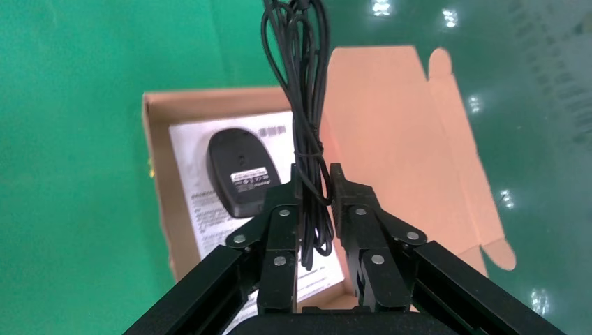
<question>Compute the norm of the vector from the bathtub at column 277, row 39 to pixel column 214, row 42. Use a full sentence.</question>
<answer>No bathtub in view, so I can't say.</answer>
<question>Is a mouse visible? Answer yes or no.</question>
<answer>yes</answer>
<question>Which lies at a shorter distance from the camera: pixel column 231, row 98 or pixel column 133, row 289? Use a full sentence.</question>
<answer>Comparing how far pixel column 231, row 98 and pixel column 133, row 289 are from the camera, the nearer is pixel column 133, row 289.</answer>
